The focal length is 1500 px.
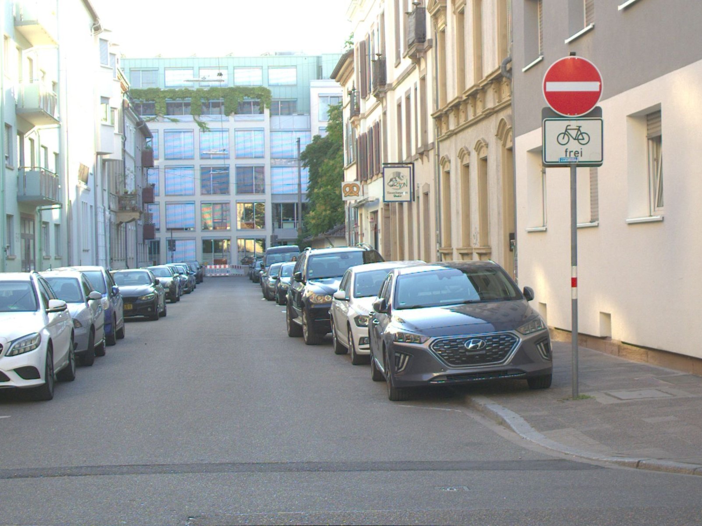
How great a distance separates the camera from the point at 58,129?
54530 mm

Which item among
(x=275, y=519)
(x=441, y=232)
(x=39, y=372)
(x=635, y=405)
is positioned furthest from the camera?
(x=441, y=232)

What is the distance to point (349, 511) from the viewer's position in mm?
8920

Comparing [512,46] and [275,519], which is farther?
[512,46]

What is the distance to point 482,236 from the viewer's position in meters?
33.8

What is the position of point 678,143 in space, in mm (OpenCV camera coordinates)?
(3758, -1356, 17302)

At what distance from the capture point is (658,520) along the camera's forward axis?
847 cm

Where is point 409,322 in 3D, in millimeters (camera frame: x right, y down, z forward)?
(635, 637, 16281)

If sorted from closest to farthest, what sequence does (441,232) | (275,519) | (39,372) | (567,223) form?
(275,519) < (39,372) < (567,223) < (441,232)

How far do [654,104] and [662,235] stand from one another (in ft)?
5.28

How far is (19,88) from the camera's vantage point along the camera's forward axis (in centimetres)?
4447

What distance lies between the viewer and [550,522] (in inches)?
331

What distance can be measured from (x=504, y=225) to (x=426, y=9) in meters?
14.0

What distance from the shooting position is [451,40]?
37.2m

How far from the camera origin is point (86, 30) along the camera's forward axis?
206ft

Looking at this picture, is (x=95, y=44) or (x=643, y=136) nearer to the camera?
(x=643, y=136)

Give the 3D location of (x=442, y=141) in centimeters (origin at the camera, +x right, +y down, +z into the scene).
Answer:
(232, -307, 3823)

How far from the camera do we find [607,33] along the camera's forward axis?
20654 millimetres

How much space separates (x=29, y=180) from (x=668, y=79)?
32.1 metres

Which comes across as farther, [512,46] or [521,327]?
[512,46]

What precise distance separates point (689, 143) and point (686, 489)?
784cm

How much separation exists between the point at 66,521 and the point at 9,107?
118 ft

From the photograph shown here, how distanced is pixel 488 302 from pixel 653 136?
3838mm
